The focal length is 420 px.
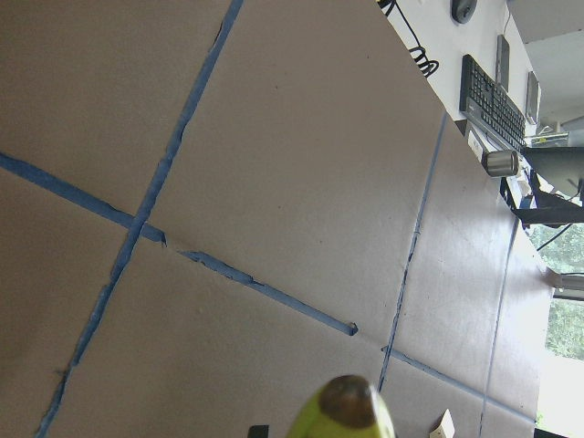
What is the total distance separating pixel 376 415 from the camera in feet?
0.561

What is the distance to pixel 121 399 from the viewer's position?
12.19 inches

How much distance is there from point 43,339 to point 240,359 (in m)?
0.170

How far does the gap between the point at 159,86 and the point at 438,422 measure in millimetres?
653

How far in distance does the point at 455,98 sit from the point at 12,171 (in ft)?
3.007

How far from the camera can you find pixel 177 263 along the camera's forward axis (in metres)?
0.342

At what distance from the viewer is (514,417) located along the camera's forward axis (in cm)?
96.0

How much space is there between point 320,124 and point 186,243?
209 mm

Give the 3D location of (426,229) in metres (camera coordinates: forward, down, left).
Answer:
(0.647, 0.013, -0.205)

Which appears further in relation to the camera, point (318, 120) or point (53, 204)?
point (318, 120)

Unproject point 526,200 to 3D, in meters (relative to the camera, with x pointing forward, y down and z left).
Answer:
(1.277, -0.062, -0.707)

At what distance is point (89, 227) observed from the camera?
292 mm

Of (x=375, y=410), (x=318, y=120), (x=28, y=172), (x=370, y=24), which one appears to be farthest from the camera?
(x=370, y=24)

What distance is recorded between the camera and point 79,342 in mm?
288

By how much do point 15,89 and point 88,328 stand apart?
0.161 metres

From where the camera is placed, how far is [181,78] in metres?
0.342

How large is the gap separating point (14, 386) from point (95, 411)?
58 millimetres

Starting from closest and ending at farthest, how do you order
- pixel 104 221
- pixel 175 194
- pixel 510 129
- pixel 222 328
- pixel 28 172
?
pixel 28 172 → pixel 104 221 → pixel 175 194 → pixel 222 328 → pixel 510 129

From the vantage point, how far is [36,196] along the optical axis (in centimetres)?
26.9

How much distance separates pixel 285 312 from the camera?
431mm

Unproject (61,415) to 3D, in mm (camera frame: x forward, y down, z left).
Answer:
(280, 130, 153)

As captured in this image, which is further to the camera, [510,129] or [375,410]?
[510,129]

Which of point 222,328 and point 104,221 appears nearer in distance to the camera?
point 104,221
